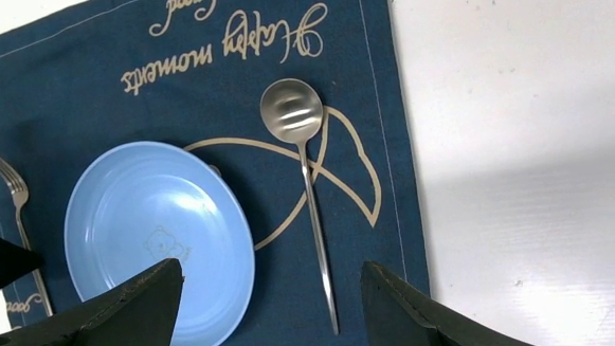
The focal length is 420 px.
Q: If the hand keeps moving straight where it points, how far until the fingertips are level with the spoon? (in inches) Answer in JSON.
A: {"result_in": 7.3}
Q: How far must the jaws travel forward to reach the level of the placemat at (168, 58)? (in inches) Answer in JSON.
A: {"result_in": 10.1}
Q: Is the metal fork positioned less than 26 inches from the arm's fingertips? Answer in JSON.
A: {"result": true}
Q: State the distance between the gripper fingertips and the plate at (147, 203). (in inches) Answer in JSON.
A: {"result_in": 10.8}
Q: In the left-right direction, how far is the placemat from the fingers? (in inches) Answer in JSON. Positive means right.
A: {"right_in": -3.9}
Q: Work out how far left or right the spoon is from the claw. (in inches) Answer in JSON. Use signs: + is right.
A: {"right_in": 0.4}
